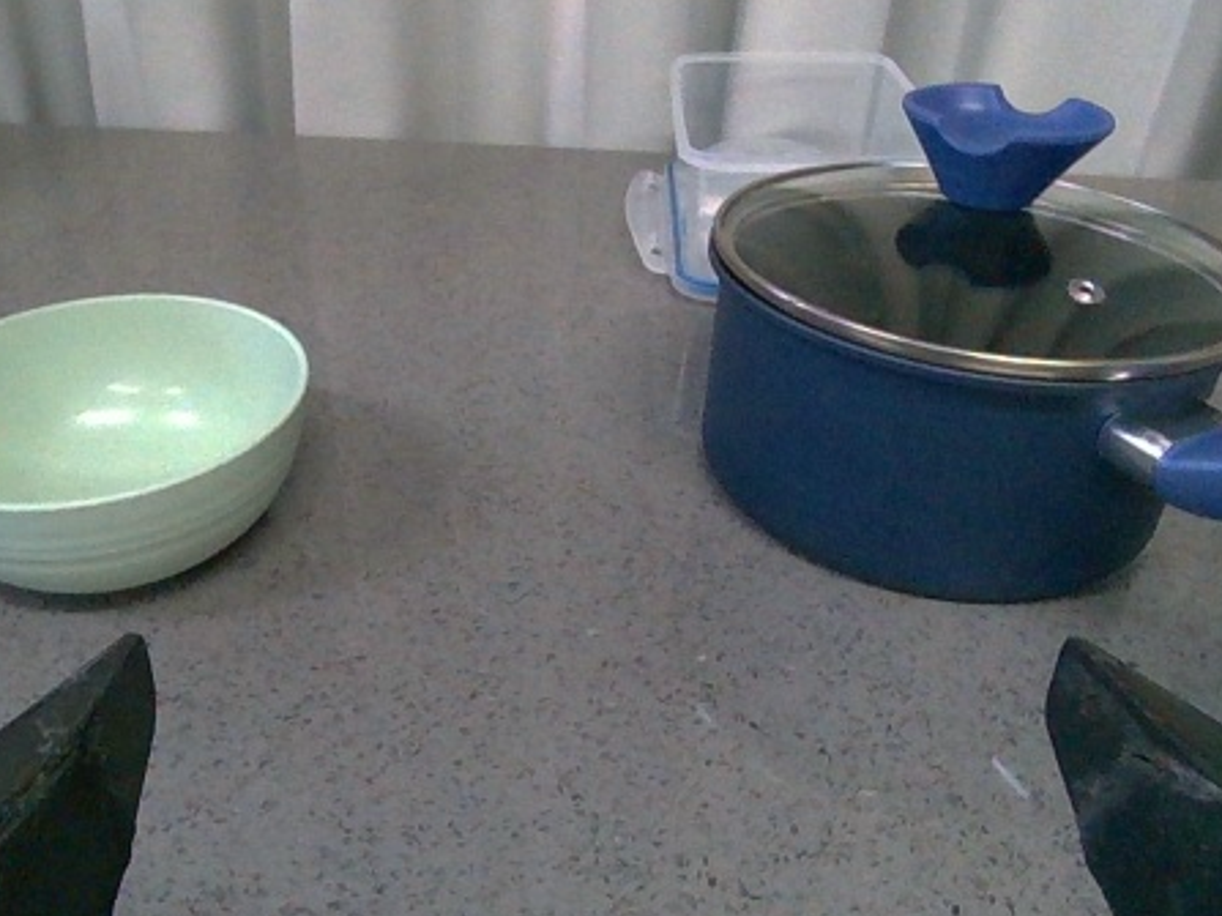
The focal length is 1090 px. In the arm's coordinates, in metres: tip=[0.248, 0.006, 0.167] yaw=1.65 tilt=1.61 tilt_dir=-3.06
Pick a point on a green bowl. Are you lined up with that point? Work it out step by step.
Green bowl: at (91, 447)
Where the gripper would land, going straight down: below the image
Offset right in the image ≈ -0.161 m
Offset up in the image ≈ 0.275 m
Image right, in the arm's axes = (cos(yaw), sin(yaw)) = (cos(1.65), sin(1.65)) = (-0.079, 0.997)
Image up, in the arm's axes = (-sin(yaw), cos(yaw)) = (-0.997, -0.079)
Move = offset right · image right + offset up · image up = -0.161 · (-0.079, 0.997) + 0.275 · (-0.997, -0.079) = (-0.261, -0.182) m
Target = tip + move = (0.248, 0.006) + (-0.261, -0.182) = (-0.013, -0.176) m
Length of the move = √((-0.261)² + (-0.182)²) = 0.318 m
Lined up (within 0.02 m)? 0.318 ≥ 0.02, so no
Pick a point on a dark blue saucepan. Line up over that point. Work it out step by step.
Dark blue saucepan: at (960, 378)
Where the gripper would land, going straight down: below the image
Offset right in the image ≈ 0.121 m
Offset up in the image ≈ 0.194 m
Image right, in the arm's axes = (cos(yaw), sin(yaw)) = (cos(1.65), sin(1.65)) = (-0.079, 0.997)
Image up, in the arm's axes = (-sin(yaw), cos(yaw)) = (-0.997, -0.079)
Move = offset right · image right + offset up · image up = 0.121 · (-0.079, 0.997) + 0.194 · (-0.997, -0.079) = (-0.203, 0.105) m
Target = tip + move = (0.248, 0.006) + (-0.203, 0.105) = (0.045, 0.111) m
Length of the move = √((-0.203)² + 0.105²) = 0.229 m
Lined up already (within 0.02 m)? 0.229 ≥ 0.02, so no
